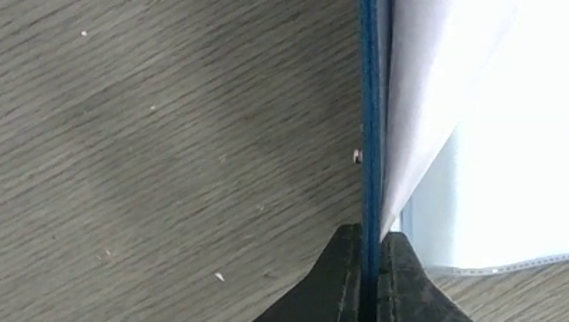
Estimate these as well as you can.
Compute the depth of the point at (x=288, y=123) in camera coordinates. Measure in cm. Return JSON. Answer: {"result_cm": 17.9}
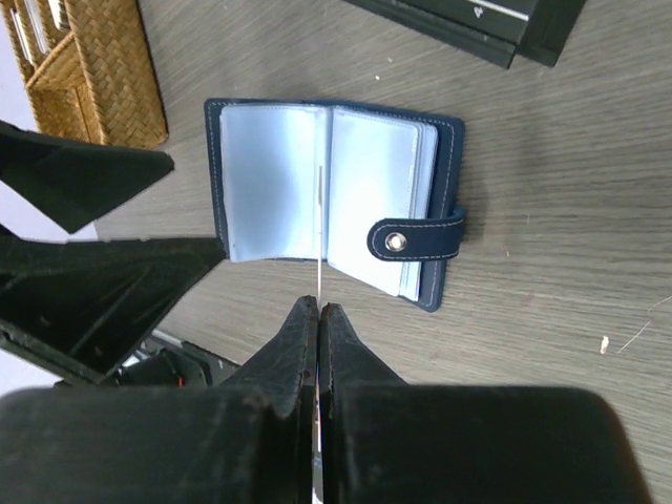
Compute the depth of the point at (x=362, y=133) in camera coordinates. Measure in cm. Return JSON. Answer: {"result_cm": 24.1}
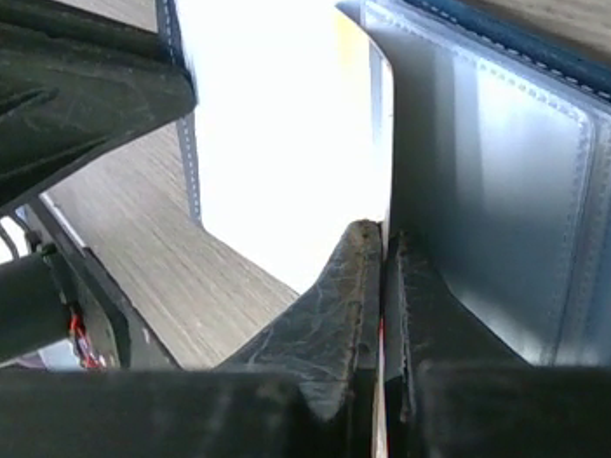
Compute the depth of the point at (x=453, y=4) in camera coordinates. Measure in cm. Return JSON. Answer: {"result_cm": 13.1}
